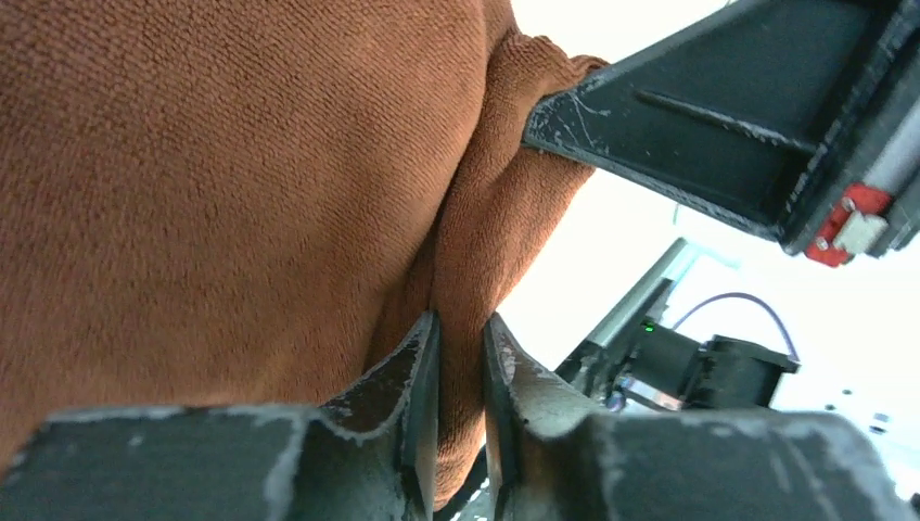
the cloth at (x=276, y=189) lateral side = left
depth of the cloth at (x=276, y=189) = 10.9 centimeters
